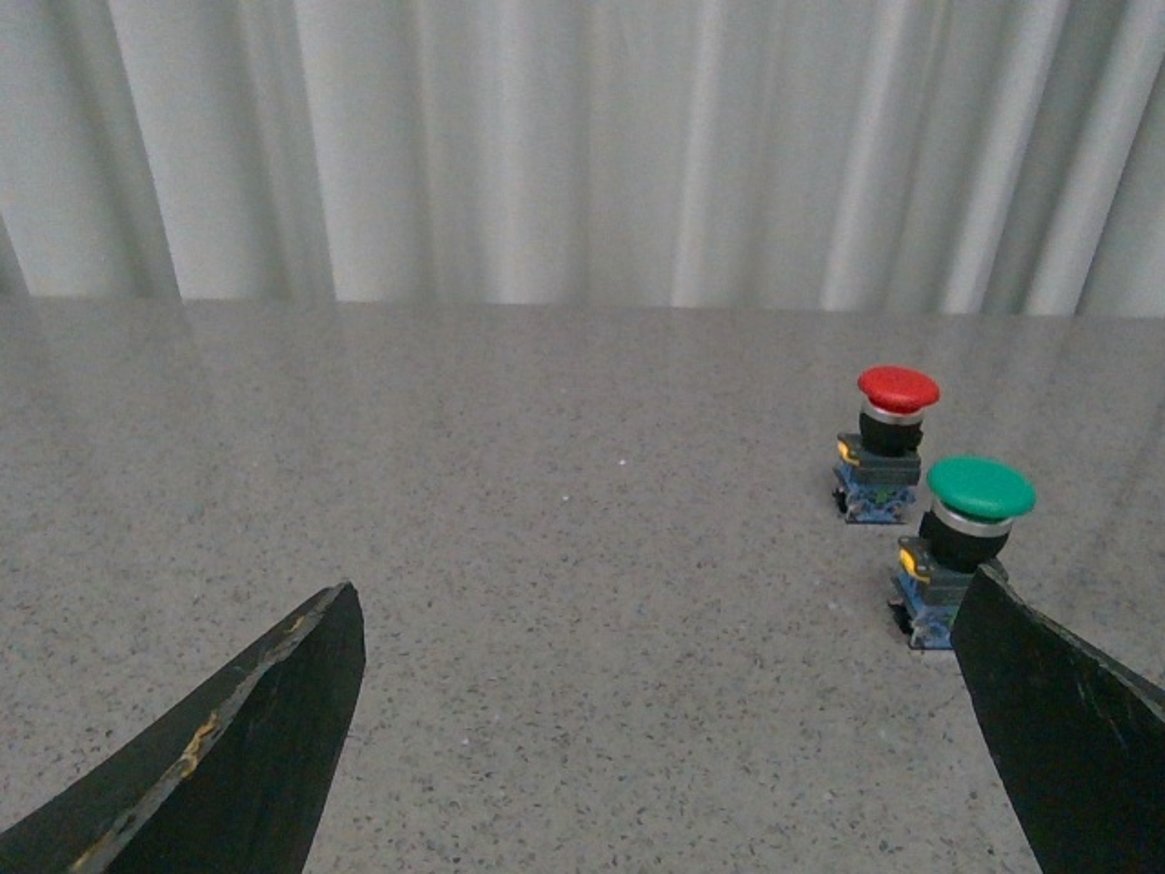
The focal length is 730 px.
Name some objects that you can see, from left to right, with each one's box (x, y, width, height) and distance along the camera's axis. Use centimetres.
- red push button: [857, 366, 82, 49]; 34.2 cm
- green push button: [927, 457, 109, 64]; 27.0 cm

